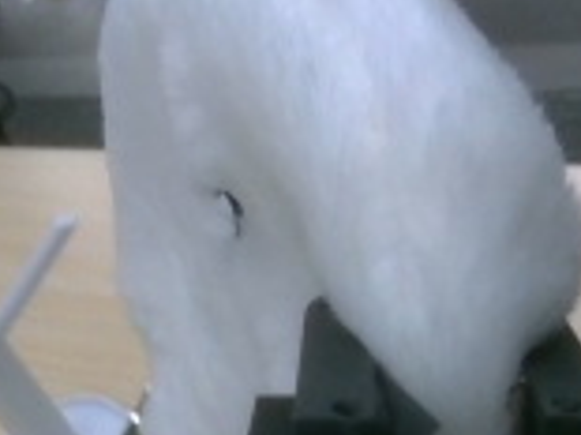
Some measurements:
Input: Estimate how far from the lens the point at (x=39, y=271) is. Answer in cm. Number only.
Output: 28
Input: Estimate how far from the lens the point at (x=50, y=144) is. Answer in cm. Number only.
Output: 199
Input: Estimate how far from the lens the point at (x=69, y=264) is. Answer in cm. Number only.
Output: 45
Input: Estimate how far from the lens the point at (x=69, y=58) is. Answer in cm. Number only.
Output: 234
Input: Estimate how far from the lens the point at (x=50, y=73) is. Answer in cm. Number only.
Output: 230
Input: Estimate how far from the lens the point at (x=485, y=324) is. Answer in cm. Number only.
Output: 8
